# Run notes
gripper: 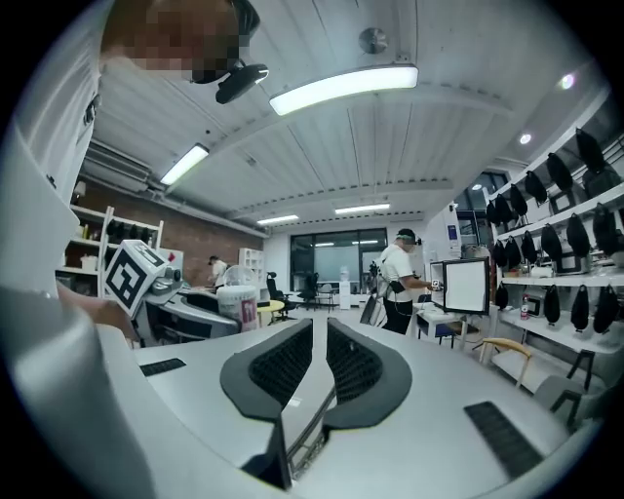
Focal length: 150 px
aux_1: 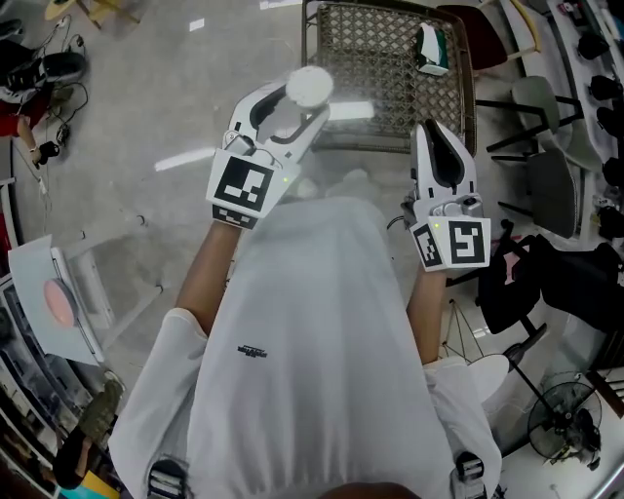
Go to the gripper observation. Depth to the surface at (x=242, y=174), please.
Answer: Around 2.39 m.
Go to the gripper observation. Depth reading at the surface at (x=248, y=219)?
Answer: The camera is 4.52 m from the surface at (x=248, y=219).
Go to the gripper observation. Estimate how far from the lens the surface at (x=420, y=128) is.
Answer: Close to 1.32 m.
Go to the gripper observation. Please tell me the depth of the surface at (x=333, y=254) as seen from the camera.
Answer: It's 4.95 m away.
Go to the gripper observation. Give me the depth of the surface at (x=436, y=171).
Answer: Close to 2.06 m.
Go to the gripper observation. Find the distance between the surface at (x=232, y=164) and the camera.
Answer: 2.09 m, roughly.
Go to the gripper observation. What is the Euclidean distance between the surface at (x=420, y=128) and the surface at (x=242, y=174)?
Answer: Approximately 2.90 m.
